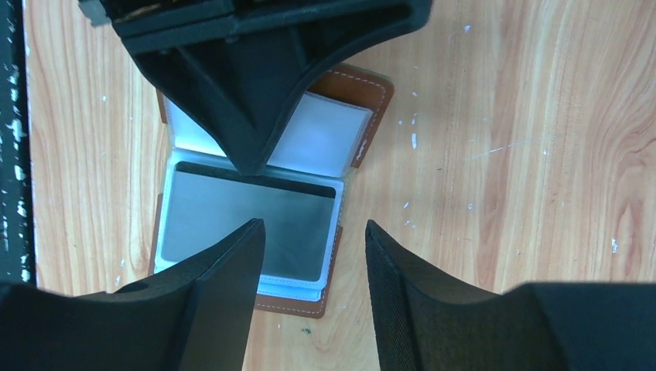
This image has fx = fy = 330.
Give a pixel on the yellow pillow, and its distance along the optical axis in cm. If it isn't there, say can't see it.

can't see it

How long is a straight line from the fingertips to the holder at pixel (317, 135)? Roughly is fine. If it isn't there, say can't see it.

around 4 cm

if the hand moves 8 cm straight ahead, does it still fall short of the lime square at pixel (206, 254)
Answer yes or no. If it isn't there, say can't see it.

can't see it

